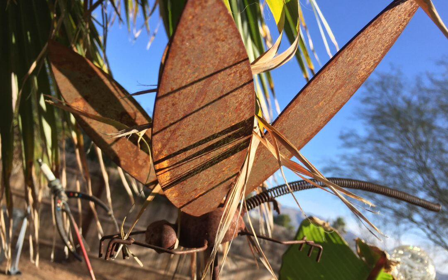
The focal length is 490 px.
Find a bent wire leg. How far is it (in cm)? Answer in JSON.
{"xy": [291, 242], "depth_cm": 60.8}
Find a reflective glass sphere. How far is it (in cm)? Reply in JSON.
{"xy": [412, 264], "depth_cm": 111.3}
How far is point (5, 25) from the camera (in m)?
1.12
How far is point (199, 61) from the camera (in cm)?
41.8
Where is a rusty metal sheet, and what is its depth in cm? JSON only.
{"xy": [105, 104], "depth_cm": 57.5}
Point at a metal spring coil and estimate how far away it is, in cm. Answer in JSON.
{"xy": [344, 184], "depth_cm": 65.5}
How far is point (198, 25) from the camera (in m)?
0.40
